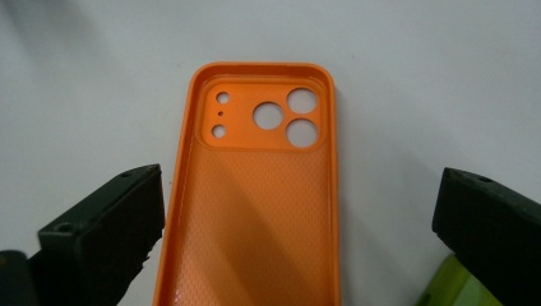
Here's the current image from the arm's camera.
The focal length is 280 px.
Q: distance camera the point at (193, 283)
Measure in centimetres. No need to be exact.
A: about 12 centimetres
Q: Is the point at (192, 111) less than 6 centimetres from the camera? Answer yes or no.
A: no
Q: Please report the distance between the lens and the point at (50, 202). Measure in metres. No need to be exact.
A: about 0.14 metres
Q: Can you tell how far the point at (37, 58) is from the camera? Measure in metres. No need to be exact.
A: about 0.17 metres
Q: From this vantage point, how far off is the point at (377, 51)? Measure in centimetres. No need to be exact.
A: about 16 centimetres
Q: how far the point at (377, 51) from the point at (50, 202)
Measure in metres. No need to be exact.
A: about 0.19 metres
